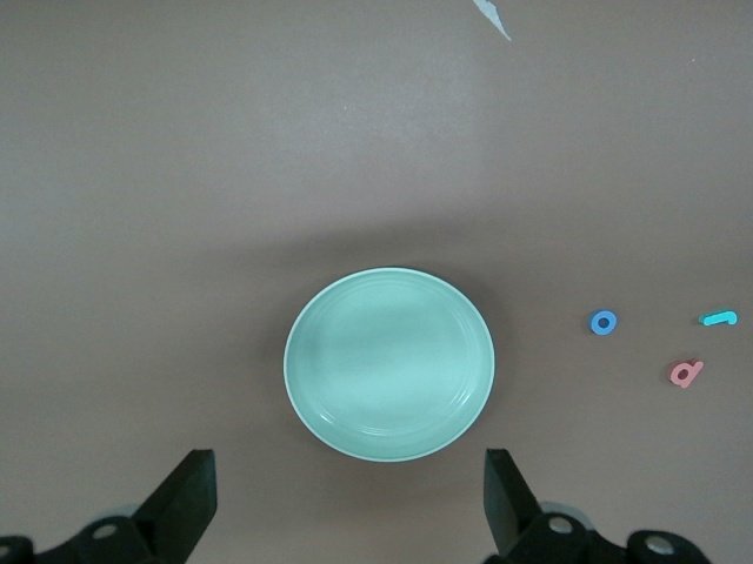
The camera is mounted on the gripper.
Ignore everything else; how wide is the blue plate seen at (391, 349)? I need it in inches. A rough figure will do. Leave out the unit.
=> 8
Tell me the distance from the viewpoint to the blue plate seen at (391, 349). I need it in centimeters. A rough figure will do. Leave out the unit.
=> 44
